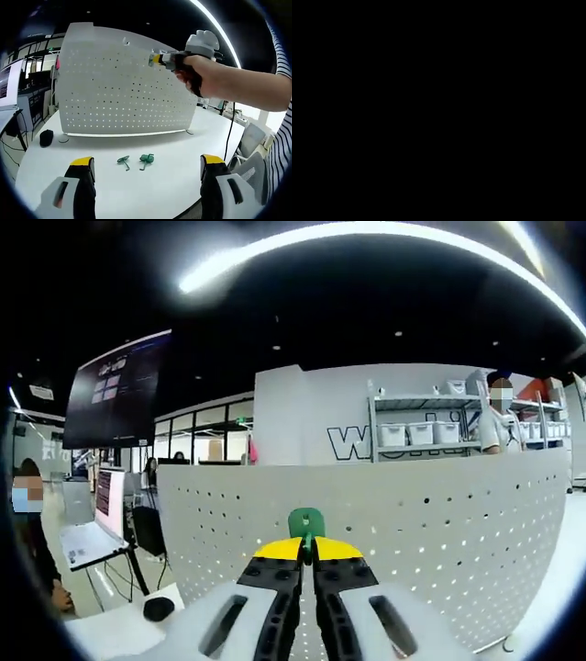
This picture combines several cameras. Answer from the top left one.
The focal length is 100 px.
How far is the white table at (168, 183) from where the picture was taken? 0.215 m
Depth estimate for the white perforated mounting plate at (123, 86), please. 0.349 m
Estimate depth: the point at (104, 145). 0.326 m
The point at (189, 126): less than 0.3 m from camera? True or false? false
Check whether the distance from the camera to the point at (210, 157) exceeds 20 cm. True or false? false
